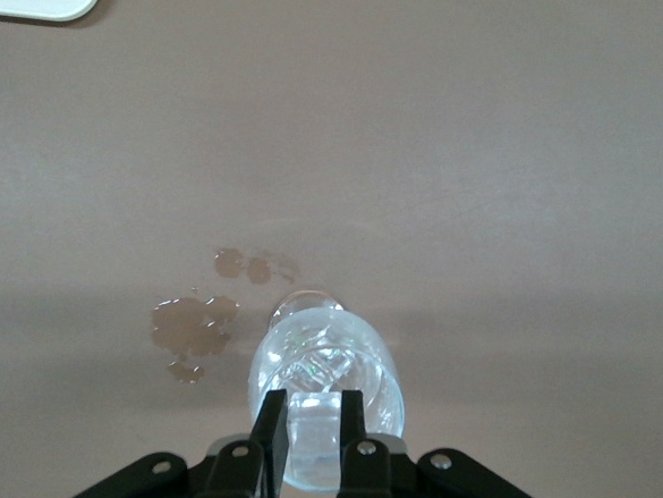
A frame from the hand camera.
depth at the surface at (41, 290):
35.9 cm
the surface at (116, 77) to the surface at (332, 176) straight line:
19.4 cm
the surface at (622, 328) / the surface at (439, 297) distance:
18.1 cm
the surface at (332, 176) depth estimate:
37.7 cm
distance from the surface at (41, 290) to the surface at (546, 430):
45.7 cm
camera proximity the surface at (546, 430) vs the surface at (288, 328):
the surface at (288, 328)
